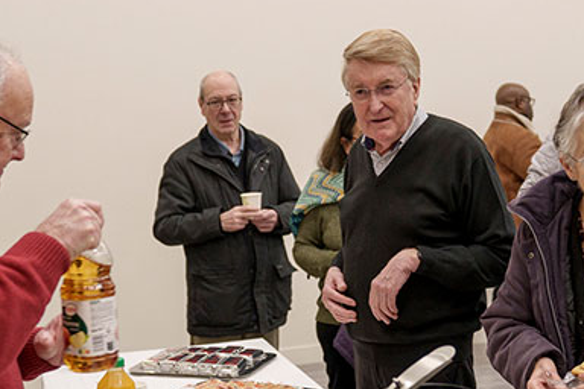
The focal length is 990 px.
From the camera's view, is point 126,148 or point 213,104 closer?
point 213,104

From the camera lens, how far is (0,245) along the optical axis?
18.1 ft

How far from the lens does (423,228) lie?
2.58 meters

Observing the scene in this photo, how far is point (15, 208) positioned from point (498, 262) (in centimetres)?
362

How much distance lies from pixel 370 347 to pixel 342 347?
72cm

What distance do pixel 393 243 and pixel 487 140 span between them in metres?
3.02

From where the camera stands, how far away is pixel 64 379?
2.89 m

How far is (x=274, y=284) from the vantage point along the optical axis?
13.6 feet

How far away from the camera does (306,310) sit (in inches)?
235

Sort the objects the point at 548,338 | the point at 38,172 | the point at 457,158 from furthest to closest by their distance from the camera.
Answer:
the point at 38,172, the point at 457,158, the point at 548,338

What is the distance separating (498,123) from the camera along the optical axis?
548cm

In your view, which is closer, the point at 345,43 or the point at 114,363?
the point at 114,363

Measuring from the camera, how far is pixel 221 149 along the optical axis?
418 cm

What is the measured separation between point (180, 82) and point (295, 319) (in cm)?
156

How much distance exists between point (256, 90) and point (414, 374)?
4.69m

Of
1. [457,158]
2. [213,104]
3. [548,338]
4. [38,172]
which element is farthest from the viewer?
[38,172]

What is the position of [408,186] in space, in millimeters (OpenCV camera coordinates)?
(308, -22, 2593)

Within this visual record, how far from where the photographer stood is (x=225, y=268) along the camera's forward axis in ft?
13.3

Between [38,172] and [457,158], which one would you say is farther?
[38,172]

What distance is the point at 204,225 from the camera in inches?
158

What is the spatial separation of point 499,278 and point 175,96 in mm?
3499

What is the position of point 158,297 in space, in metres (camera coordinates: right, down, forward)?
(-0.77, 0.60, 5.77)

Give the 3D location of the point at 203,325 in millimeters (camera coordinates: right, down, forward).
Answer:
(-365, 544, 4089)
